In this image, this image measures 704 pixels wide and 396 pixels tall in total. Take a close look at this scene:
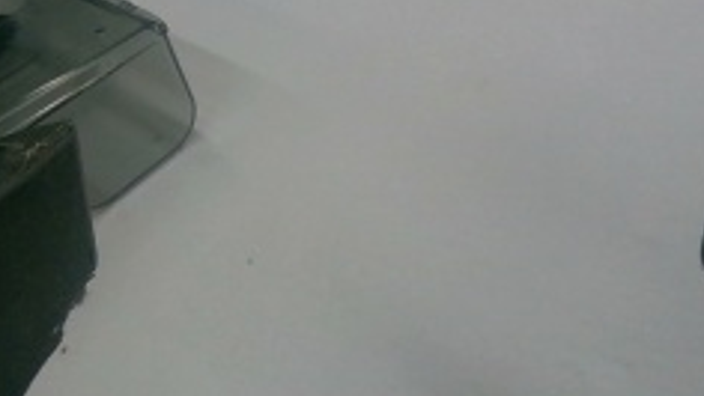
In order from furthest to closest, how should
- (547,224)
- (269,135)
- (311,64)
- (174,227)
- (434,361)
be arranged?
(311,64), (269,135), (174,227), (547,224), (434,361)

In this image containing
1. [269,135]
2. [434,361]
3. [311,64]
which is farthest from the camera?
[311,64]

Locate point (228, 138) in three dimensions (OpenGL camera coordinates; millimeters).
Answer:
(-47, 23, -245)

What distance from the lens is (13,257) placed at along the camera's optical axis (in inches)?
2.86

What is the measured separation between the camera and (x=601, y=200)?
19.7 cm

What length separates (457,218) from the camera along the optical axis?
0.663 ft

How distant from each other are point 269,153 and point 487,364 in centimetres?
11.0

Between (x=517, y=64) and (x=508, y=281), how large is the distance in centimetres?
9.9

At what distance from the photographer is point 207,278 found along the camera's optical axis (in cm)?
20.3

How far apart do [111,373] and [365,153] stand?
106 millimetres

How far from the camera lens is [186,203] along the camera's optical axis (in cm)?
22.6

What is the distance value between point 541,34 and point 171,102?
14.6cm

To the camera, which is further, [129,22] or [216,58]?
[216,58]

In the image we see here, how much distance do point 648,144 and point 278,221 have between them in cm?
12.2

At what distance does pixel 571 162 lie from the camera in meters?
0.209

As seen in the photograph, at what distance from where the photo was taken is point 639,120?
0.708 feet

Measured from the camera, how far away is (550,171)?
0.208 meters

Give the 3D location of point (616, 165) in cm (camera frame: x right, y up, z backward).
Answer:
(8.4, 1.1, -20.5)

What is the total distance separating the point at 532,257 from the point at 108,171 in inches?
5.74

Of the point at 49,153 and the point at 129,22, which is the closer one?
the point at 49,153

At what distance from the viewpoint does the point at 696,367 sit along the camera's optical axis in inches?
6.29

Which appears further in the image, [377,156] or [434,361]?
[377,156]

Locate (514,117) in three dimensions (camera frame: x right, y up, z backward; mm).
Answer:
(57, 29, -227)
